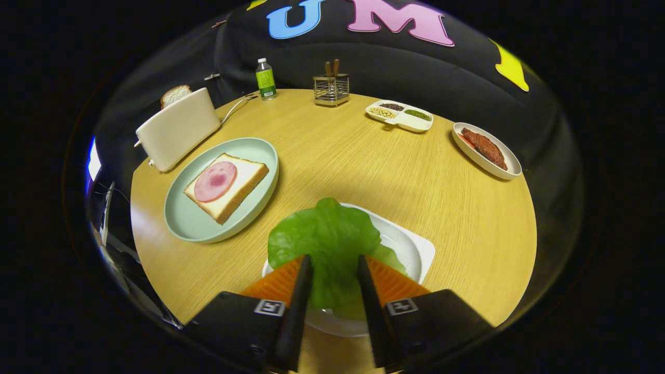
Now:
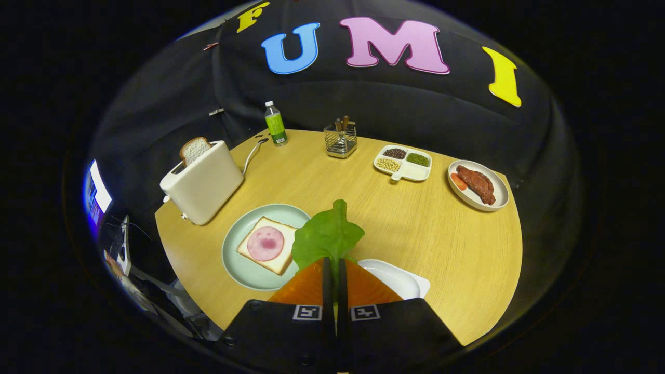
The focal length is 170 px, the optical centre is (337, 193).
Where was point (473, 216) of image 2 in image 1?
[483, 179]
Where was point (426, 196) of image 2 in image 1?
[427, 147]
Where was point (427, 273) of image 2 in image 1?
[433, 238]
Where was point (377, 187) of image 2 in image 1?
[367, 131]
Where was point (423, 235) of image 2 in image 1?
[425, 186]
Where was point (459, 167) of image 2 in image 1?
[465, 129]
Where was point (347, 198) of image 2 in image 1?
[327, 137]
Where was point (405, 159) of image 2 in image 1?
[403, 111]
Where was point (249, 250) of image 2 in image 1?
[195, 190]
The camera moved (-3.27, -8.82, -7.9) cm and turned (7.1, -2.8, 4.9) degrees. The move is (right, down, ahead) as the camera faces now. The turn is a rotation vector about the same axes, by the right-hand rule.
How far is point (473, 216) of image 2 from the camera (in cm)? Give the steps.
Match in image 1: (483, 179)
Lens distortion: too large to triangulate
Depth by eye ≈ 29.5 cm
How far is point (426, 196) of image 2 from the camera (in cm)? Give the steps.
Match in image 1: (427, 147)
Lens distortion: too large to triangulate
Depth by eye ≈ 36.3 cm
